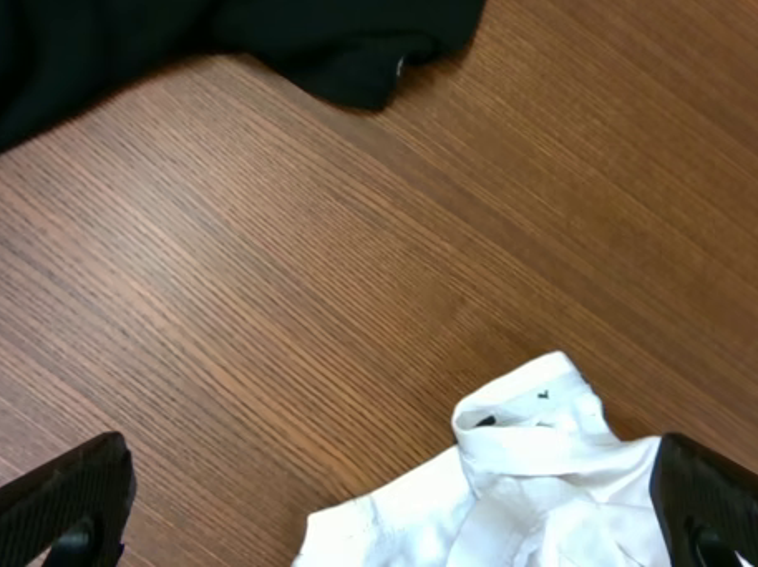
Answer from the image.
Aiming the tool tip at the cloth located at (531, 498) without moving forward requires 5.4 cm right and 10.2 cm down.
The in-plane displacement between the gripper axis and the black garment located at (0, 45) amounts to 16.1 cm left and 5.9 cm up.
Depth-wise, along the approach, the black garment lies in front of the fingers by 16.3 cm.
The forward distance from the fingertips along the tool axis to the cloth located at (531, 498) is 8.0 cm.
